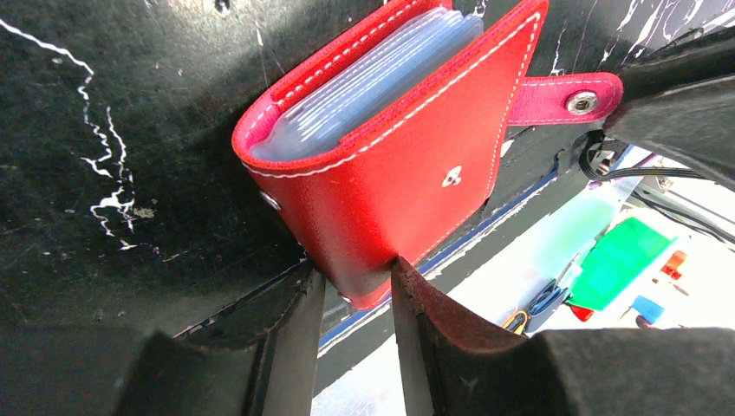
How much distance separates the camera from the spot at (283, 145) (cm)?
Somewhere near 8.4 cm.
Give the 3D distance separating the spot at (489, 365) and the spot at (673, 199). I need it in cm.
About 72.0 cm, straight-line.
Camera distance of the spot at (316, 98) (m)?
I'd say 0.088 m.
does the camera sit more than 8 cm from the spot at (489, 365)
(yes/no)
No.
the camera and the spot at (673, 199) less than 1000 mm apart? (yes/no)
Yes.
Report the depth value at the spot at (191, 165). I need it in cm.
Estimated at 8.6 cm.
